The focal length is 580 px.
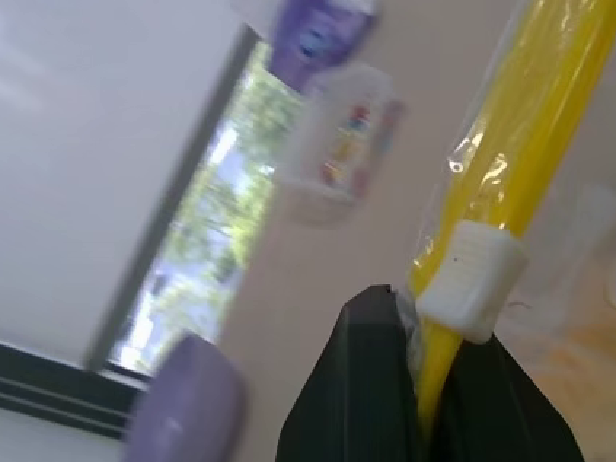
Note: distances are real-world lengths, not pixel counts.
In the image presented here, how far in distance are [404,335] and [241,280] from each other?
0.521m

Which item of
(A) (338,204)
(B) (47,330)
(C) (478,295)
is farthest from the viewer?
(B) (47,330)

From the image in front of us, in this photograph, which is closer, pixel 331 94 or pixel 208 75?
pixel 331 94

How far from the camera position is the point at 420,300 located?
6.9cm

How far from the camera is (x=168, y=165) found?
2.498ft

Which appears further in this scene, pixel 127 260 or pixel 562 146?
pixel 127 260

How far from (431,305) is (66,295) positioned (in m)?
0.744

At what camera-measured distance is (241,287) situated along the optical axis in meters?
0.572

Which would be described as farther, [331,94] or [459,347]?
[331,94]

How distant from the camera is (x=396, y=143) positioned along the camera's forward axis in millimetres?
412

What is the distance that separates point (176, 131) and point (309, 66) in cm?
25.8

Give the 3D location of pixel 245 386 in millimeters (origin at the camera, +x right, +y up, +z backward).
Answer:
(-49, -123, -450)

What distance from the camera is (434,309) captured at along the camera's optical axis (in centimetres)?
6.7

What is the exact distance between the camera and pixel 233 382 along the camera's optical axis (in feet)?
1.423

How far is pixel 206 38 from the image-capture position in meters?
0.773

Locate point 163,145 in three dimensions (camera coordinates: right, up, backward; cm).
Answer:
(-18.6, 11.0, -76.3)

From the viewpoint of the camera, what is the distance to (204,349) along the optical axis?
1.416 ft

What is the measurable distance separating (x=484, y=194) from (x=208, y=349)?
39.1 cm

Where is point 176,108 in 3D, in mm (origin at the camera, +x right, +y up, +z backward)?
(-169, 158, -767)

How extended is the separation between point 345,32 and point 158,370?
1.157ft

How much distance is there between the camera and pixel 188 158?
767 mm

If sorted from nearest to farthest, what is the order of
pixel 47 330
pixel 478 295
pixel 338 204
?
pixel 478 295, pixel 338 204, pixel 47 330

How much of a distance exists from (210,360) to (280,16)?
35.0cm
